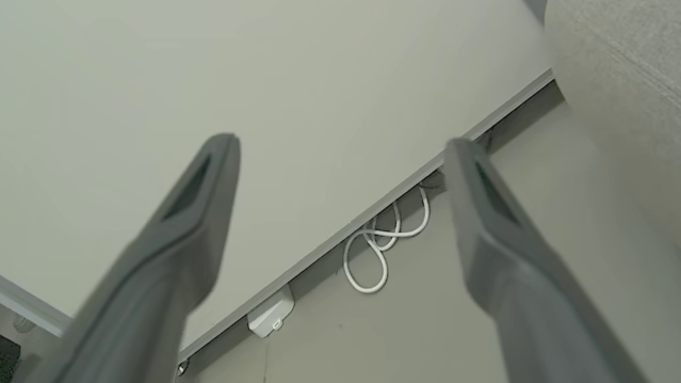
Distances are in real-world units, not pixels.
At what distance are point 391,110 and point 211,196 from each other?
0.730 meters

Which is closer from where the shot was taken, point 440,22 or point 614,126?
point 614,126

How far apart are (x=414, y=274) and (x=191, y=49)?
48.4 cm

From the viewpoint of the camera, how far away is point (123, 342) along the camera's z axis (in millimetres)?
68

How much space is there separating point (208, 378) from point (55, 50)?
2.294ft

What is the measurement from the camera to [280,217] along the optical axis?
0.900 m

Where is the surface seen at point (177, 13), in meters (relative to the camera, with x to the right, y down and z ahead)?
(-0.223, -0.242, 0.683)

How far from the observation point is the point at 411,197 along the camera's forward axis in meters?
0.969

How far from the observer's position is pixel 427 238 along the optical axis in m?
0.878

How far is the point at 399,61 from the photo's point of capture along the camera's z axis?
754 mm

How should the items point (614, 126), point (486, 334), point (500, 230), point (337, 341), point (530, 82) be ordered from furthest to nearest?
1. point (337, 341)
2. point (530, 82)
3. point (486, 334)
4. point (614, 126)
5. point (500, 230)

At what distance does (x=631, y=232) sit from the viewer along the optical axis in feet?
2.059

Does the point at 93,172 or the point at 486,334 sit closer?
the point at 486,334

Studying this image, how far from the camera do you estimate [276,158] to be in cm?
83.1

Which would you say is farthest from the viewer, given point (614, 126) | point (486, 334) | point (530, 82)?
point (530, 82)

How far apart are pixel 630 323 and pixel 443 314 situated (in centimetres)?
25.4

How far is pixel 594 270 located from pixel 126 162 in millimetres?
678

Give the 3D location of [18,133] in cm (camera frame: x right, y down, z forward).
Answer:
(-48.0, -8.5, 76.6)

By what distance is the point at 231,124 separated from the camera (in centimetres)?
78.5

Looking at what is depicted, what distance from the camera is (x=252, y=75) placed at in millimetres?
745

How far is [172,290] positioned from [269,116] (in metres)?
0.727

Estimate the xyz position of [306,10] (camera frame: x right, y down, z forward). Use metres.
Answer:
(-0.048, -0.251, 0.697)
